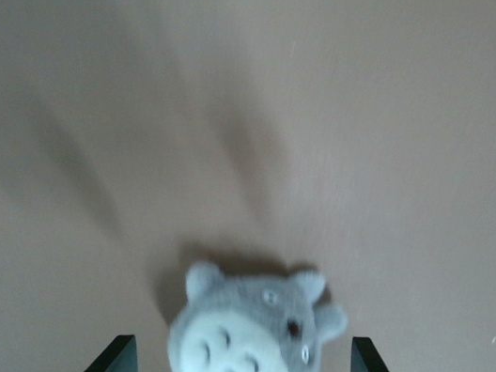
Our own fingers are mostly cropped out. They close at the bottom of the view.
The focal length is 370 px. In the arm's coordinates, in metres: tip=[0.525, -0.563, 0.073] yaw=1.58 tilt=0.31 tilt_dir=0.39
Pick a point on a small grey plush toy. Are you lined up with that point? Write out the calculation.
Small grey plush toy: pixel (248, 335)
Going straight down, the gripper lands at: (240, 314)
Error right in the picture ≈ 0.003 m
Error up in the picture ≈ -0.010 m
Picture right, in the arm's axes = (cos(yaw), sin(yaw)) = (cos(1.58), sin(1.58)) = (-0.009, 1.000)
Picture up, in the arm's axes = (-sin(yaw), cos(yaw)) = (-1.000, -0.009)
Move = error right * picture right + error up * picture up = 0.003 * (-0.009, 1.000) + (-0.010) * (-1.000, -0.009) = (0.010, 0.003) m
Target = tip + move = (0.525, -0.563) + (0.010, 0.003) = (0.535, -0.560) m
Distance to move = sqrt(0.010^2 + 0.003^2) = 0.010 m
Lined up (within 0.02 m)? 0.010 < 0.02, so yes
